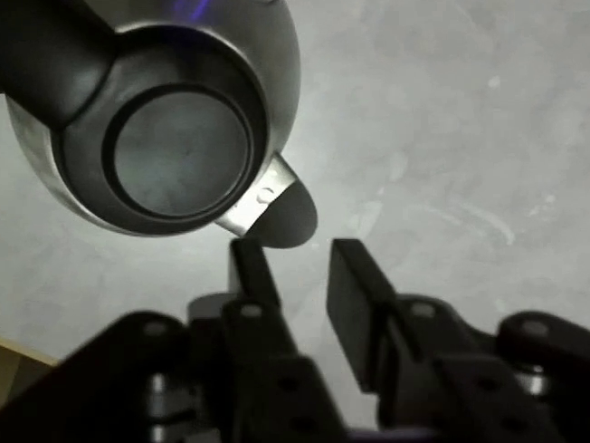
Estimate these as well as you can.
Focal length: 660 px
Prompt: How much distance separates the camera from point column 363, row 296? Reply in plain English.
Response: Measured from the camera, point column 363, row 296 is 0.149 m away.

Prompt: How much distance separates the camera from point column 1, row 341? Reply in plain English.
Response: Measured from the camera, point column 1, row 341 is 0.540 m away.

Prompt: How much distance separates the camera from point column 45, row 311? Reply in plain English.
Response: Measured from the camera, point column 45, row 311 is 0.533 m away.

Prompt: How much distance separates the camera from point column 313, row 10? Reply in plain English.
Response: Measured from the camera, point column 313, row 10 is 0.469 m away.

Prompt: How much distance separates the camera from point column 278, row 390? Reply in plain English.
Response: Measured from the camera, point column 278, row 390 is 0.097 m away.

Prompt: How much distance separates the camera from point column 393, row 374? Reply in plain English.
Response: Measured from the camera, point column 393, row 374 is 0.135 m away.

